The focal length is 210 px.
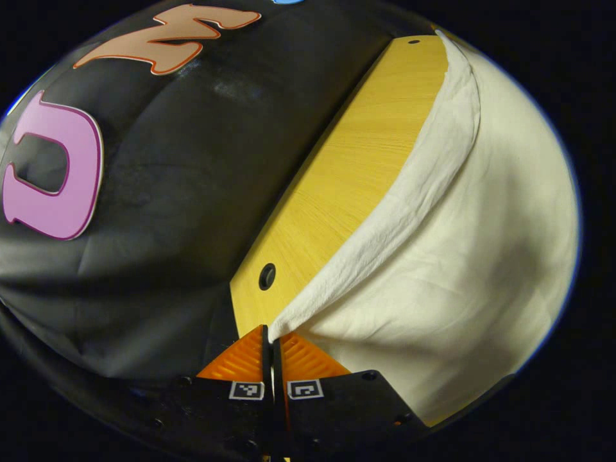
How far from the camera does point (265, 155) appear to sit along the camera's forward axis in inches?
16.30

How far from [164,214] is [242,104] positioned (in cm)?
30.4

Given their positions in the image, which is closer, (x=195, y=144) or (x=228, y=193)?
(x=195, y=144)

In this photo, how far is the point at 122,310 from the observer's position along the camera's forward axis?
320 mm

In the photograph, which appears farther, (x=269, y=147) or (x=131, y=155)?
(x=269, y=147)

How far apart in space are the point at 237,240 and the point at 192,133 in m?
0.296

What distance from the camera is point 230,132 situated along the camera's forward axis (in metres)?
0.345

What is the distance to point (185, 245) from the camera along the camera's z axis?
0.396m

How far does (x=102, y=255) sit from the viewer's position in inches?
10.57

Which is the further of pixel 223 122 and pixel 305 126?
pixel 305 126

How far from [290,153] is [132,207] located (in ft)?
1.214

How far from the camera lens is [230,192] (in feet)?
1.345

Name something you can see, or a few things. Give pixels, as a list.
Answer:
- wooden tabletop [350,173]

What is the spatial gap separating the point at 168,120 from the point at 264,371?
42.9cm

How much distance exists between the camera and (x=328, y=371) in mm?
73

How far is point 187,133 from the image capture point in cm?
29.6

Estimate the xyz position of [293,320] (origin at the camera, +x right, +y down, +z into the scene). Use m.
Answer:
(-0.007, 0.065, 0.121)

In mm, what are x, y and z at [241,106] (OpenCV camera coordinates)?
(-120, -287, 327)
